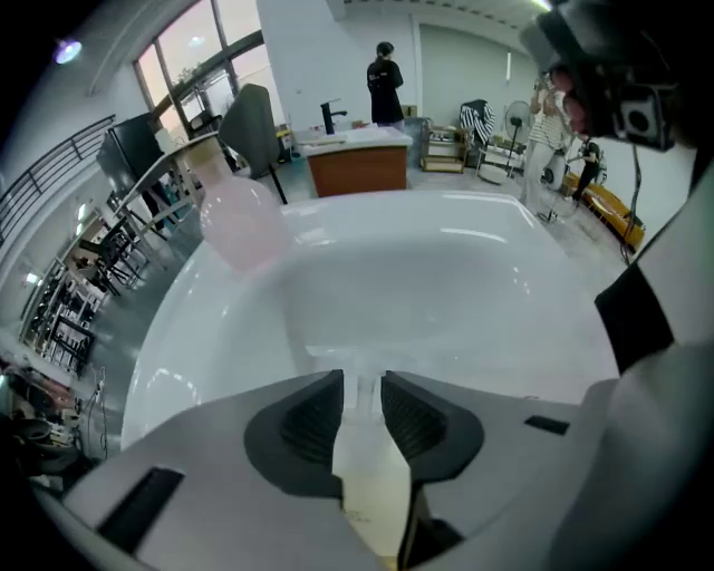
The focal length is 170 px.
Measured from the camera, pixel [345, 149] is 53.4 cm away.
The actual distance between pixel [256, 245] and pixel [341, 158] is close to 63.5 cm.
Measured point to point, pixel [346, 156] and pixel [478, 171] are 292.2 cm apart.
The z-distance from the camera to pixel [256, 245] is 13.6 cm.
In terms of distance to the camera, between pixel [341, 158] and pixel [498, 200] the larger belongs to pixel [341, 158].
The camera's distance to pixel [346, 156] comes out to 55.5 cm.
Taking depth into account, pixel [498, 200] and pixel [345, 149] are 61.0 cm apart.
Of the two, pixel [478, 171] and pixel [286, 262], the one nearest the camera is pixel [286, 262].
